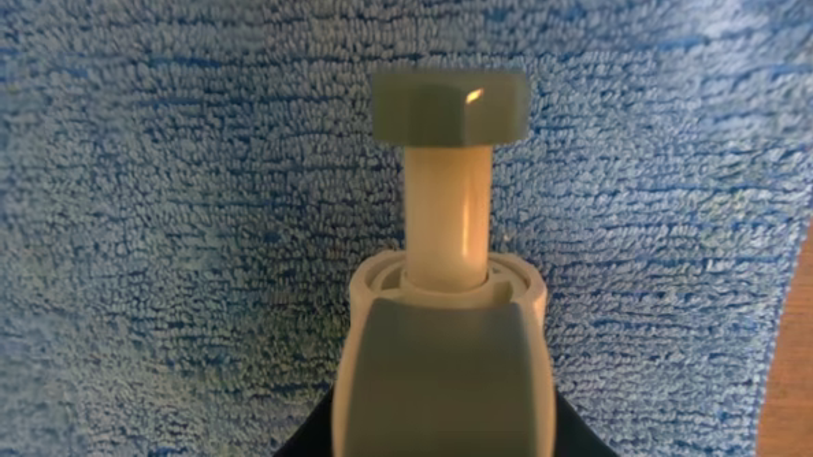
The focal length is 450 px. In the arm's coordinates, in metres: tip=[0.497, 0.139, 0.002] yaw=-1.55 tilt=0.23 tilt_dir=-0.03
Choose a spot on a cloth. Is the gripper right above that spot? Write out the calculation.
Cloth: at (166, 170)
Going straight down, the gripper lands at: (430, 369)
Error right in the image ~ -0.054 m
Error up in the image ~ 0.045 m
Image right, in the arm's axes = (cos(yaw), sin(yaw)) = (cos(-1.55), sin(-1.55)) = (0.021, -1.000)
Image up, in the arm's axes = (-sin(yaw), cos(yaw)) = (1.000, 0.021)
Move = error right * image right + error up * image up = -0.054 * (0.021, -1.000) + 0.045 * (1.000, 0.021) = (0.044, 0.055) m
New position = tip + move = (0.497, 0.139) + (0.044, 0.055) = (0.541, 0.194) m
Distance to move = sqrt(0.044**2 + 0.055**2) = 0.070 m
Lined up (within 0.02 m)? 0.070 >= 0.02, so no
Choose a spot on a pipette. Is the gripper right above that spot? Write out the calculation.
Pipette: at (445, 356)
Going straight down, the gripper lands at: (430, 369)
Error right in the image ~ 0.004 m
Error up in the image ~ 0.021 m
Image right, in the arm's axes = (cos(yaw), sin(yaw)) = (cos(-1.55), sin(-1.55)) = (0.021, -1.000)
Image up, in the arm's axes = (-sin(yaw), cos(yaw)) = (1.000, 0.021)
Move = error right * image right + error up * image up = 0.004 * (0.021, -1.000) + 0.021 * (1.000, 0.021) = (0.021, -0.004) m
New position = tip + move = (0.497, 0.139) + (0.021, -0.004) = (0.518, 0.135) m
Distance to move = sqrt(0.021**2 + (-0.004)**2) = 0.021 m
Lined up (within 0.02 m)? 0.021 >= 0.02, so no
